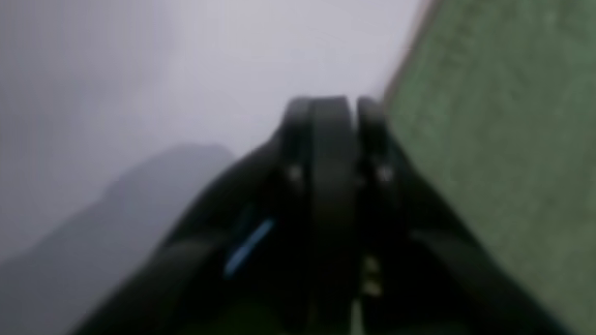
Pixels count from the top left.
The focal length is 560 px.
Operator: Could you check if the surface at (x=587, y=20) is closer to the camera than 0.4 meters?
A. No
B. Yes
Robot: B
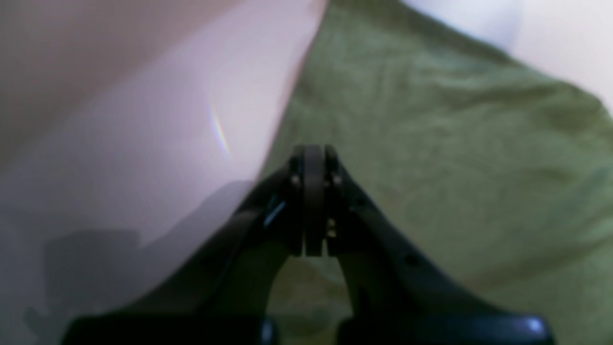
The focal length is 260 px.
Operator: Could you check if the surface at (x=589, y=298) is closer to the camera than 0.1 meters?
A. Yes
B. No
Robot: B
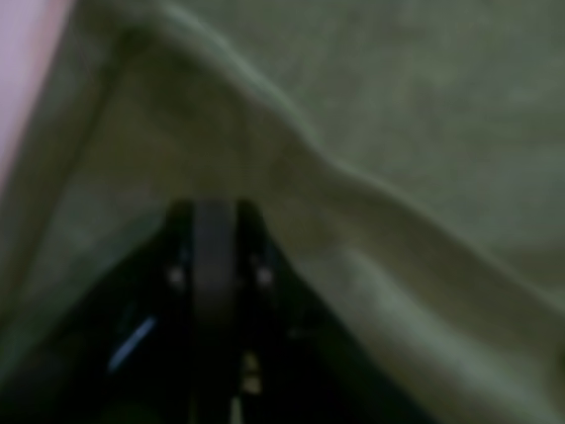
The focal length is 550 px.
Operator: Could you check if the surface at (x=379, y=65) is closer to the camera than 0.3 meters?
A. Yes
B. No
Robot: A
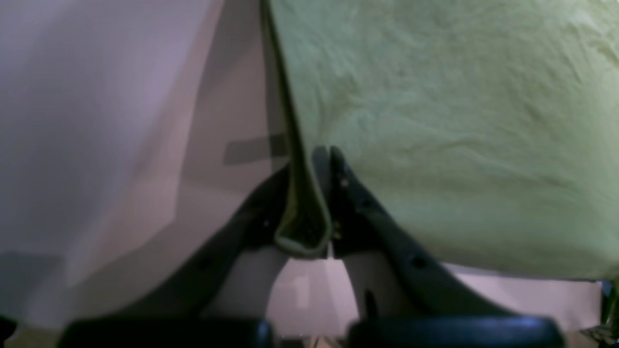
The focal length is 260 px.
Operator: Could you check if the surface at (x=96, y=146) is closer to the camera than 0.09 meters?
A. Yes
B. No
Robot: B
